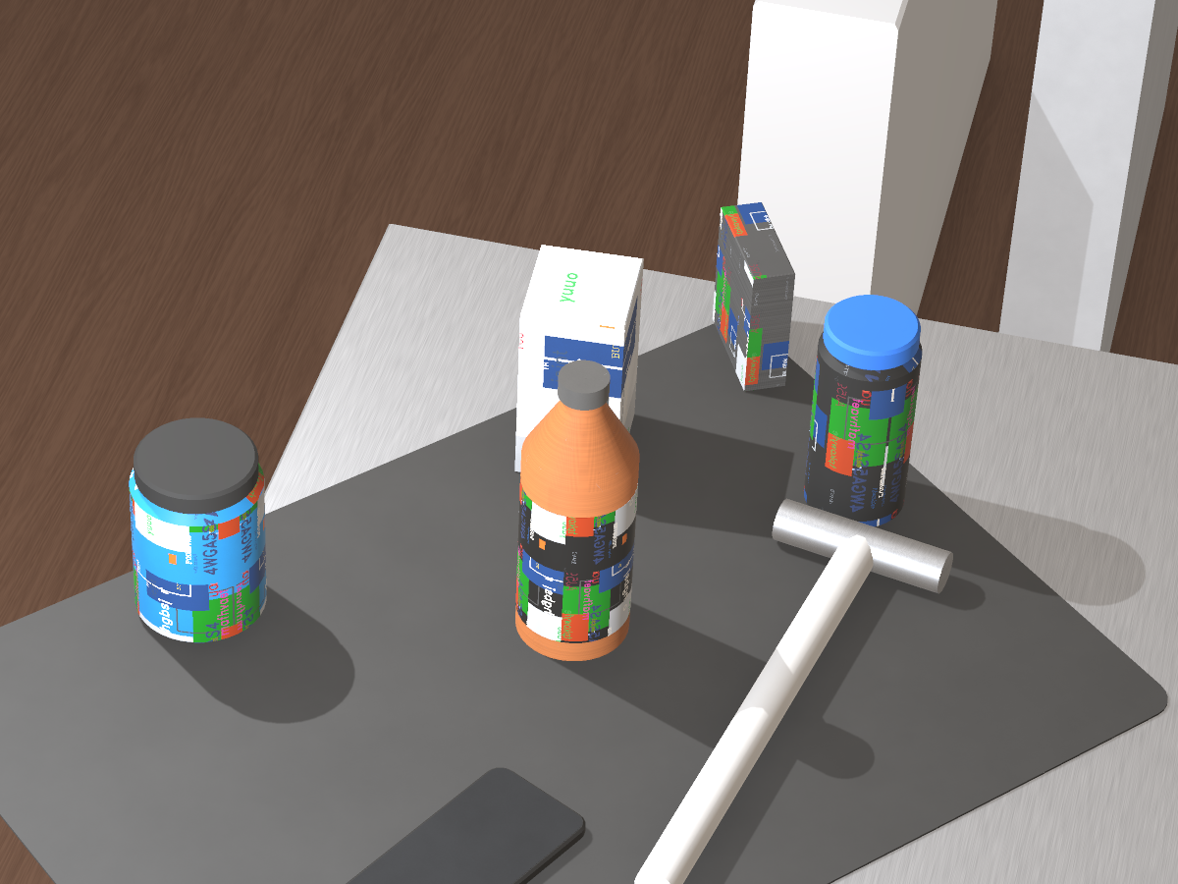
Find the depth of the surface at x=854, y=475. I need it in m.
Answer: 2.46
the depth at the jar @ x=863, y=410 in m?
Answer: 2.43
Check if the surface at x=911, y=303 is closer to camera than the bottle @ x=576, y=523. Return a boolean.
Answer: false
How far from the camera would you say the box @ x=577, y=326 is in m?
Answer: 2.44
Not the pixel distance, the real one: how far is the surface at x=854, y=475 from the bottle @ x=576, y=523 in m?
Answer: 0.22
From the camera, how far is the surface at x=1161, y=497 in m?
Answer: 2.54
